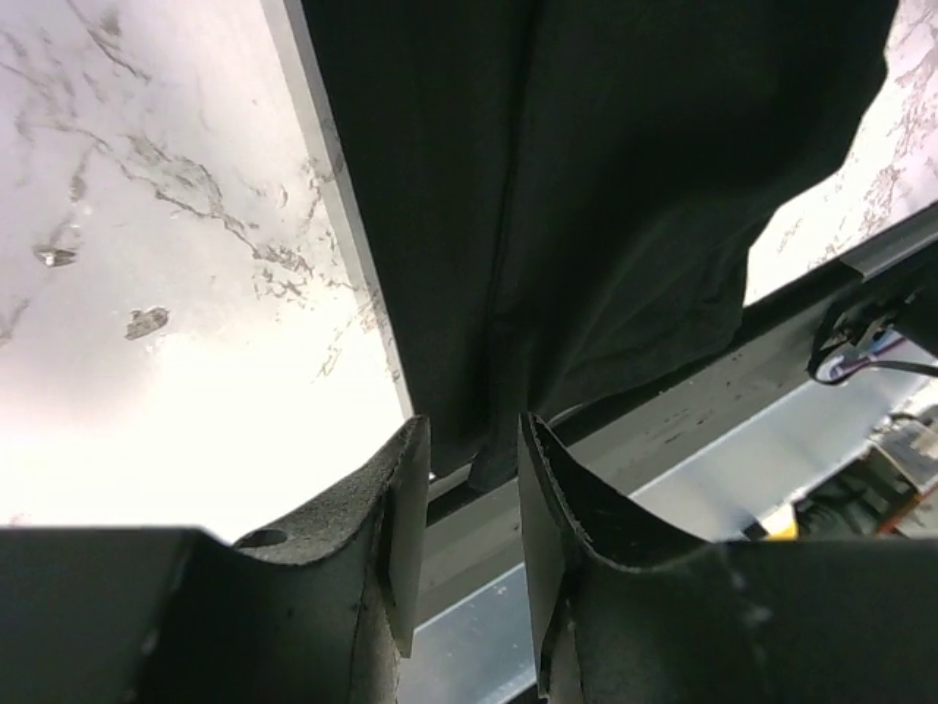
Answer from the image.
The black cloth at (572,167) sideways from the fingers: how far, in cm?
right by 3.0
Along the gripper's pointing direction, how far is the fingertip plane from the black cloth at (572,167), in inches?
2.7
